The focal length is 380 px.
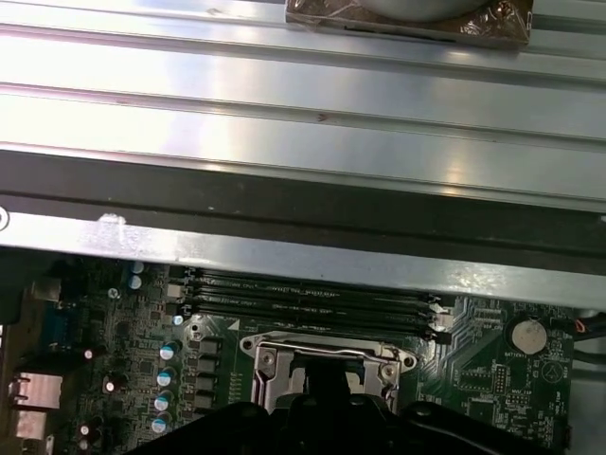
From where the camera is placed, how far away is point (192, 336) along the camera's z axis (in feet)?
0.72

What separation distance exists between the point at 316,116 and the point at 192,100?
8.3 centimetres

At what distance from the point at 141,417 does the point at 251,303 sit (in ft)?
0.30

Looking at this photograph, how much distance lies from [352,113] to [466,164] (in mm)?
81

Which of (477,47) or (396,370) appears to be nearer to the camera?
(396,370)

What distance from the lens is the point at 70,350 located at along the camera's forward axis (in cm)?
21.7

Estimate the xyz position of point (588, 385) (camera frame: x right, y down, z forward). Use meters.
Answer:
(0.178, 0.095, 0.230)

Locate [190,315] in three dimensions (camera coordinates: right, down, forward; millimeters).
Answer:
(-63, 48, 217)

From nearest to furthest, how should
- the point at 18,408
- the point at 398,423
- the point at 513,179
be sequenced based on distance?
1. the point at 398,423
2. the point at 18,408
3. the point at 513,179

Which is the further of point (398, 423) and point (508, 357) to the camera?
point (508, 357)

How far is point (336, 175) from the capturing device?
24.5 centimetres

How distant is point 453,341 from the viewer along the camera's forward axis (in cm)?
21.8

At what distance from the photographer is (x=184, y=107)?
9.81 inches

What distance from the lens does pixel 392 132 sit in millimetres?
248

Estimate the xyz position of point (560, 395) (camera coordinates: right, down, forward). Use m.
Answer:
(0.151, 0.096, 0.217)

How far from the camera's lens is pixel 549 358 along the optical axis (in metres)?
0.22

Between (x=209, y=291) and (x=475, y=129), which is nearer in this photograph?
(x=209, y=291)

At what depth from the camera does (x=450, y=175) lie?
242 mm

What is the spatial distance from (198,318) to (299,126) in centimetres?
13.7

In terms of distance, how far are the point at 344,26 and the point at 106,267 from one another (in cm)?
21.4

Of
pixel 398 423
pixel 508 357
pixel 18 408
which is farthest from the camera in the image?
pixel 508 357

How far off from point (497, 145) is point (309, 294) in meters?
0.16

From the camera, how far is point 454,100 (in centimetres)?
24.9
